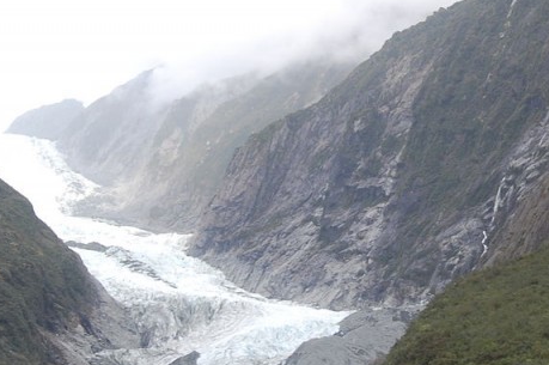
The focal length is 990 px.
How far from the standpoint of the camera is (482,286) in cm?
6136

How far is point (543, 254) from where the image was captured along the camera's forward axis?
62027mm

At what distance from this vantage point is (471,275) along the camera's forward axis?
223ft

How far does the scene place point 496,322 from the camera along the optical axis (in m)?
51.0

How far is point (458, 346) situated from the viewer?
163 feet

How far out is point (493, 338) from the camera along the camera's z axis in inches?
1914
